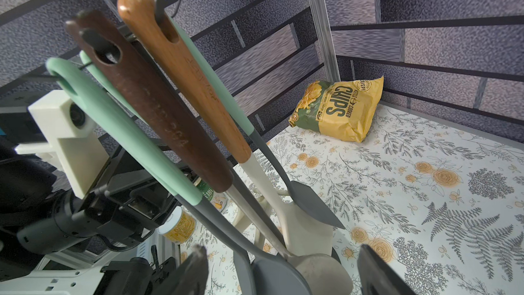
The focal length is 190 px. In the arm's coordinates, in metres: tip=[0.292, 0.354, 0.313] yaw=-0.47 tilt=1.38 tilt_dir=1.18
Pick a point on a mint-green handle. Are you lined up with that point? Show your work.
Mint-green handle: pixel (87, 95)
Where the gripper would land, going straight down: below the picture
Gap right in the picture ~ -0.071 m
Gap up in the picture ~ 0.046 m
Picture right, in the arm's axes = (cos(yaw), sin(yaw)) = (cos(-0.47), sin(-0.47)) = (0.892, -0.453)
Picture up, in the arm's axes = (-sin(yaw), cos(yaw)) = (0.453, 0.892)
Move = gap right * picture right + gap up * picture up = -0.071 * (0.892, -0.453) + 0.046 * (0.453, 0.892) = (-0.042, 0.073) m
Target = tip + move = (0.292, 0.354) + (-0.042, 0.073) = (0.250, 0.427) m
Length of the move = sqrt((-0.042)**2 + 0.073**2) = 0.084 m
Lined up (within 0.02 m)? 0.084 >= 0.02, so no
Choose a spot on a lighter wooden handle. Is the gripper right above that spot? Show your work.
Lighter wooden handle: pixel (160, 39)
Where the gripper would land, going straight down: below the picture
Gap right in the picture ~ -0.031 m
Gap up in the picture ~ 0.066 m
Picture right, in the arm's axes = (cos(yaw), sin(yaw)) = (cos(-0.47), sin(-0.47)) = (0.892, -0.453)
Picture up, in the arm's axes = (-sin(yaw), cos(yaw)) = (0.453, 0.892)
Move = gap right * picture right + gap up * picture up = -0.031 * (0.892, -0.453) + 0.066 * (0.453, 0.892) = (0.002, 0.073) m
Target = tip + move = (0.292, 0.354) + (0.002, 0.073) = (0.294, 0.427) m
Length of the move = sqrt(0.002**2 + 0.073**2) = 0.073 m
Lined up (within 0.02 m)? 0.073 >= 0.02, so no
